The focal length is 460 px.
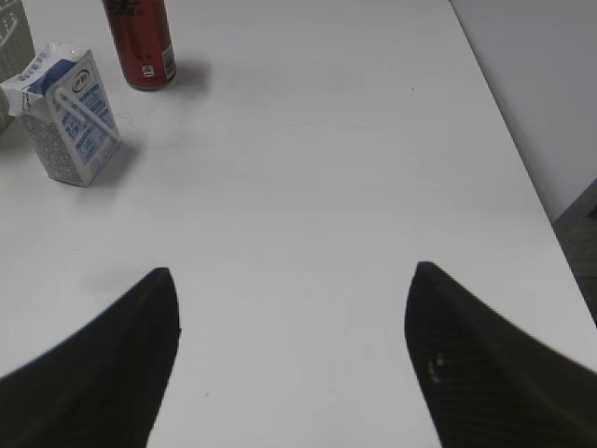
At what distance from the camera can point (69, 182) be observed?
41.4 cm

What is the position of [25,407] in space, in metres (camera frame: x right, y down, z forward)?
(-0.038, 0.028, 0.064)

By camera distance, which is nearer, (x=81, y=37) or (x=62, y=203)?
(x=62, y=203)

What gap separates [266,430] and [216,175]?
0.746ft

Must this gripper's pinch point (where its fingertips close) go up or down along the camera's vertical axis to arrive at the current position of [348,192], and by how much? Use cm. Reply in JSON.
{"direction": "up", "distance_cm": 3.9}

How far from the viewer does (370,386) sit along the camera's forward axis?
0.329m

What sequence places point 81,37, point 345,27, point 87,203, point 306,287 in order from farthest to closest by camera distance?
point 345,27
point 81,37
point 87,203
point 306,287

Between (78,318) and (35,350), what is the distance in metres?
0.033

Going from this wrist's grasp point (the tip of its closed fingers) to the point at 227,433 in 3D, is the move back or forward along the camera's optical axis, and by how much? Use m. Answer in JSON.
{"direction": "forward", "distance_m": 0.183}

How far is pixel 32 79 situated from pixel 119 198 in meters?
0.117

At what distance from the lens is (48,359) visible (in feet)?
0.257

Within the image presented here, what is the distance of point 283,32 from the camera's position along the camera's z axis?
0.586 meters

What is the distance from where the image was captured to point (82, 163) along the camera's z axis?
39.8 cm

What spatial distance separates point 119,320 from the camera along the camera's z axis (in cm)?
9.0

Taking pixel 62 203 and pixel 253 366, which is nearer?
pixel 253 366

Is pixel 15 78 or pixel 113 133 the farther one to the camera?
pixel 113 133

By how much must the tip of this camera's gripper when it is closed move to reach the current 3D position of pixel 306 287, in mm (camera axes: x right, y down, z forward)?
(6, 40, 251)

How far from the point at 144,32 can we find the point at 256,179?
179 millimetres

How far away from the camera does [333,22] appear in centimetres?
60.8

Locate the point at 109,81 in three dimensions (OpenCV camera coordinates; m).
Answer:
(-0.209, -0.137, 0.505)

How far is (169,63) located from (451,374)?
0.472 meters

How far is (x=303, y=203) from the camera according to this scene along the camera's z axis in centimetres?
42.3

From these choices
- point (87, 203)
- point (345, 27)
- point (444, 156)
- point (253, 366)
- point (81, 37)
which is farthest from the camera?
point (345, 27)

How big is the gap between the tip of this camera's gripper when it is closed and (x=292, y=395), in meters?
0.227

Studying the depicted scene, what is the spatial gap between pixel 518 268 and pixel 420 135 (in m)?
0.169

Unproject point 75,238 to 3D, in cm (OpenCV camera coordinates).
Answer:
(-18.8, 2.6, 38.4)

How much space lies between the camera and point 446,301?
9.7cm
